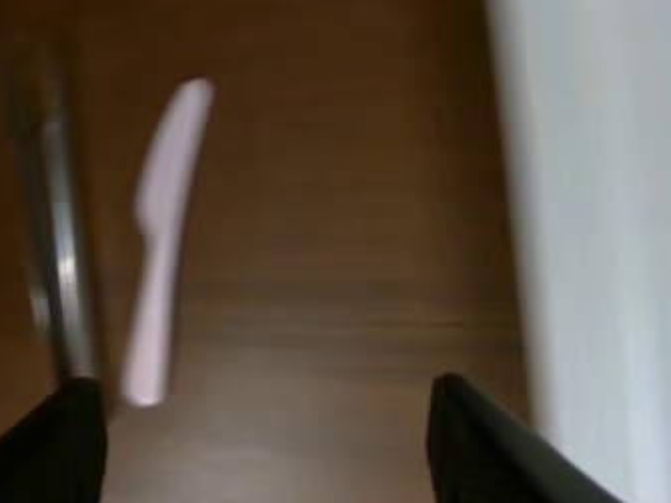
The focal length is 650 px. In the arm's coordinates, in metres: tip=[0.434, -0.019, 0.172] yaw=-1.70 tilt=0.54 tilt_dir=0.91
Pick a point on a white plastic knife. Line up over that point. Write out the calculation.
White plastic knife: at (179, 135)
Going straight down, the gripper lands at: (483, 192)
Error right in the image ~ -0.141 m
Error up in the image ~ 0.012 m
Image right, in the arm's axes = (cos(yaw), sin(yaw)) = (cos(-1.70), sin(-1.70)) = (-0.129, -0.992)
Image up, in the arm's axes = (-sin(yaw), cos(yaw)) = (0.992, -0.129)
Move = error right * image right + error up * image up = -0.141 * (-0.129, -0.992) + 0.012 * (0.992, -0.129) = (0.030, 0.138) m
Target = tip + move = (0.434, -0.019) + (0.030, 0.138) = (0.464, 0.119) m
Distance to move = sqrt(0.030**2 + 0.138**2) = 0.141 m
Lined up before the move (within 0.02 m)? 0.141 >= 0.02, so no
